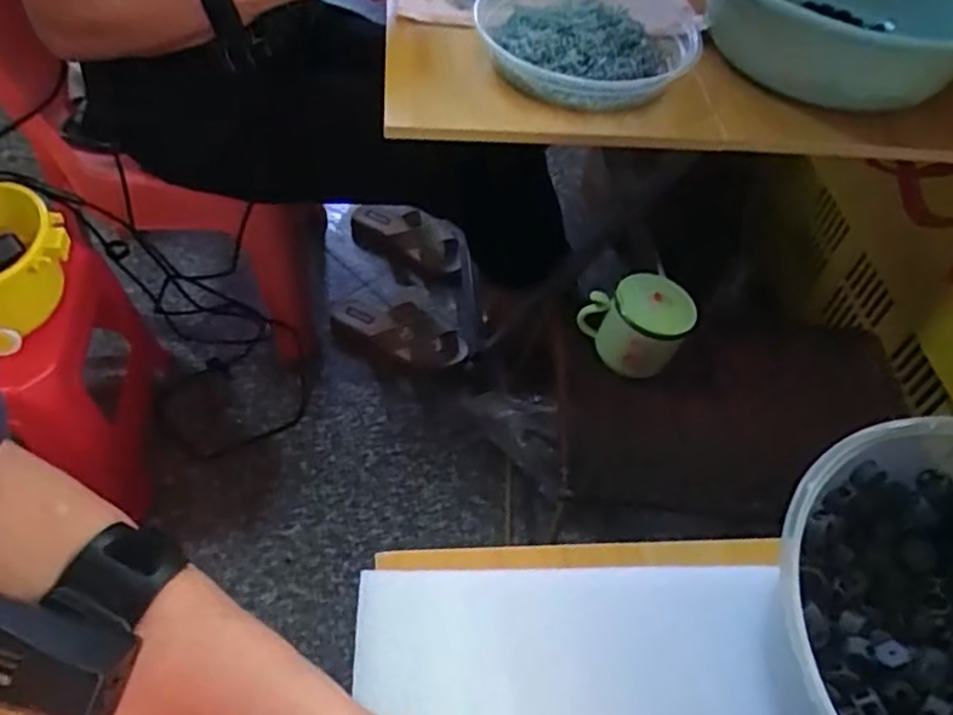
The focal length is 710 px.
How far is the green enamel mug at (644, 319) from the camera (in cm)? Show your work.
Edges: (672, 279), (606, 366)
True size ≈ 11.2 cm
Size in the image = √((672 - 606)² + (366 - 279)²) = 109 px
Depth = focal length · true size / size in the image = 710 · 11.2 / 109 = 73.0 cm
